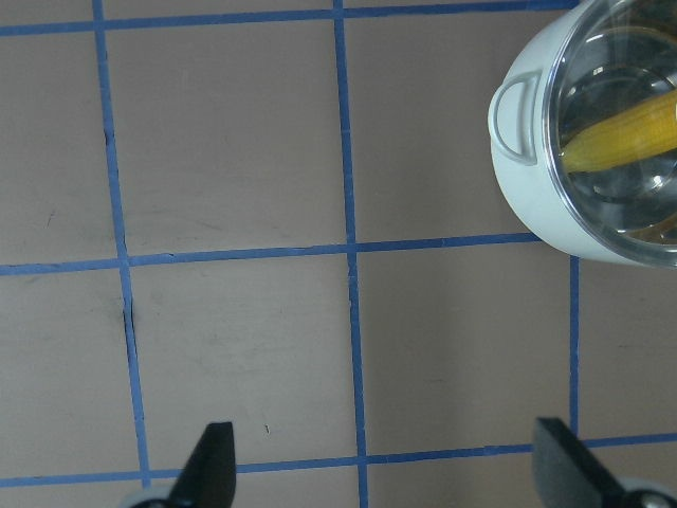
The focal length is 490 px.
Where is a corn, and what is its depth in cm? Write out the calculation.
Position in the image: (640, 132)
Edge pixels: (615, 116), (631, 162)
Size in the image = sqrt((631 - 615)**2 + (162 - 116)**2) = 49 px
Real size ~ 4.4 cm
Depth = focal length * real size / size in the image = 490 * 4.4 / 49 = 44.0 cm
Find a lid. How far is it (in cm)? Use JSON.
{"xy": [609, 111], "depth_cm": 47.3}
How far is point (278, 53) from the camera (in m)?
0.50
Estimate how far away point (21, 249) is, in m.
0.51
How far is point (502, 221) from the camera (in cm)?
52.1
